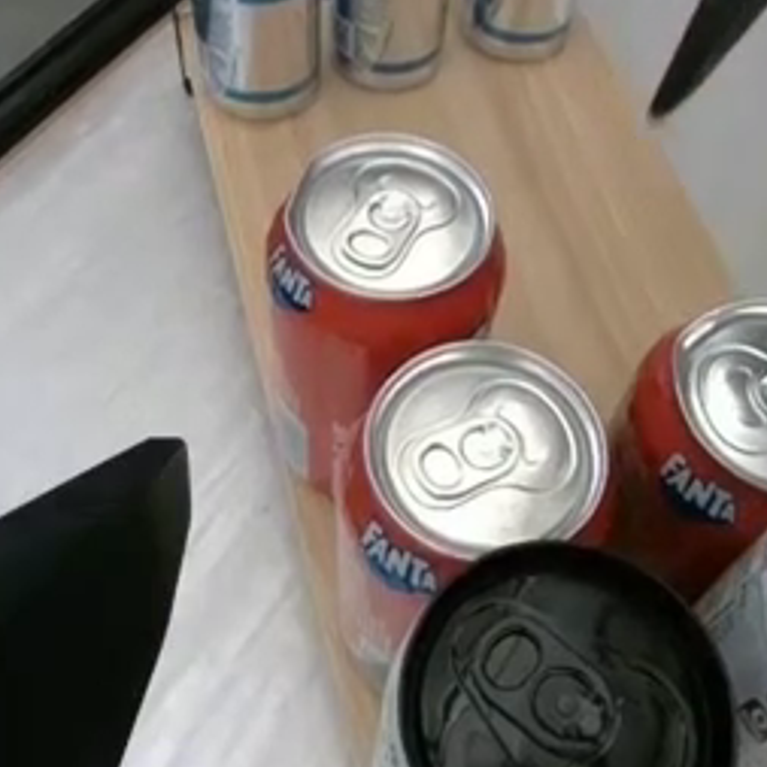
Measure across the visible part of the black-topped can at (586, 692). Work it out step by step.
Actual size ≈ 5.4 cm
Edges: (389, 692), (726, 692)
Size in pixels = 726 − 389 = 337 px
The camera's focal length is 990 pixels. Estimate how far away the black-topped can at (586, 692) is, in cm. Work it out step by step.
Distance = focal length × actual size ÷ size in pixels = 990 × 5.4 ÷ 337 = 15.9 cm
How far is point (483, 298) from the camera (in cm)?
24.8
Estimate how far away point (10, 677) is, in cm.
6.9
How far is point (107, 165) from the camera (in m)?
0.469
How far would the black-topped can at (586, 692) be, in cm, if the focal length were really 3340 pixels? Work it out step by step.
Distance = focal length × actual size ÷ size in pixels = 3340 × 5.4 ÷ 337 = 53.5 cm
